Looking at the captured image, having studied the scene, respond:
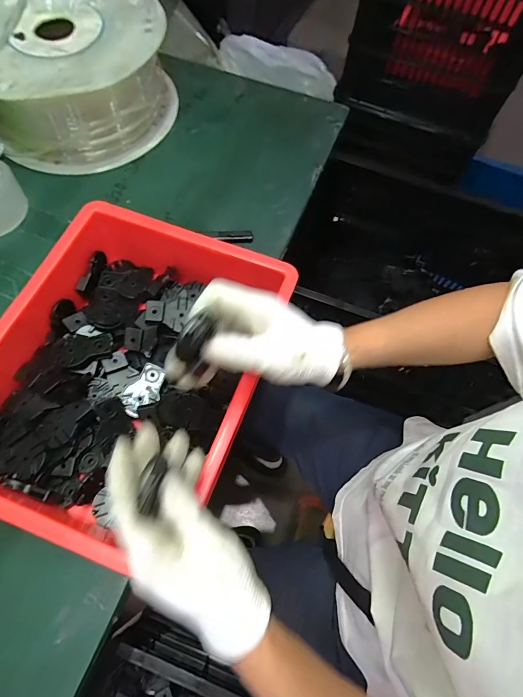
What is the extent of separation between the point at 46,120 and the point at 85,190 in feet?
0.361

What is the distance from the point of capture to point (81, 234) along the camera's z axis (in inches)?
17.72

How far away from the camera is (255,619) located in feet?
0.683

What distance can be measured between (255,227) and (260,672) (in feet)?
1.703

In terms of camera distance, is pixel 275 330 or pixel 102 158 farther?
pixel 102 158

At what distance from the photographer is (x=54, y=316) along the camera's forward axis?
0.417 meters

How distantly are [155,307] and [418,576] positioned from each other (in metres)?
0.367

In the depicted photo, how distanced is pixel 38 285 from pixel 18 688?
0.402m

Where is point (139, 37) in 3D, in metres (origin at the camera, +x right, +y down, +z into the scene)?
(-0.170, -0.420, 0.557)

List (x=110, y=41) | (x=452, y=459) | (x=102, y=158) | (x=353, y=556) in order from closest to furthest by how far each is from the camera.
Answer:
(x=452, y=459), (x=353, y=556), (x=110, y=41), (x=102, y=158)

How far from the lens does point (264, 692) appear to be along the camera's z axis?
207 mm

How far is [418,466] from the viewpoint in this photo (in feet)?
1.043

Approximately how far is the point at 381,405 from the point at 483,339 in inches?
18.98

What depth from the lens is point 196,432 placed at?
0.386m

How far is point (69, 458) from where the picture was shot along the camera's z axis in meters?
0.366

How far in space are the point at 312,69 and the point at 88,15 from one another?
0.985m

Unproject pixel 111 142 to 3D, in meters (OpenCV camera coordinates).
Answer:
(-0.244, -0.325, 0.631)

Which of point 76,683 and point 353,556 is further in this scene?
point 353,556

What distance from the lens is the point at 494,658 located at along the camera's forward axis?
191mm

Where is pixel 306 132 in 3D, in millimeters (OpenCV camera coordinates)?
(72, -348, 661)

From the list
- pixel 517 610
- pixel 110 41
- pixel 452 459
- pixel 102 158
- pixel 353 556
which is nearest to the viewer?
pixel 517 610

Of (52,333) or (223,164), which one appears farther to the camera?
(223,164)

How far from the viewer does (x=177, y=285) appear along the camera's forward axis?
1.557 ft
